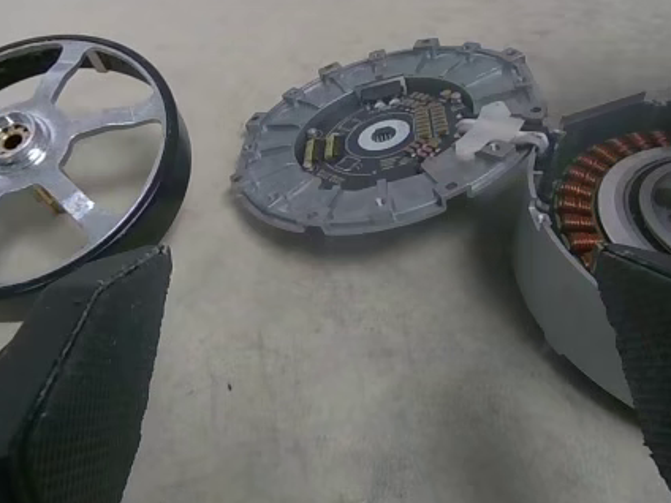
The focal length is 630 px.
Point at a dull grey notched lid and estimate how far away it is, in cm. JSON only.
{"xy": [352, 155], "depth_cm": 16.9}
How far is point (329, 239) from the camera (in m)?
0.17
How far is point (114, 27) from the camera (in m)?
0.26
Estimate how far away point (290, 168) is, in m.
0.17
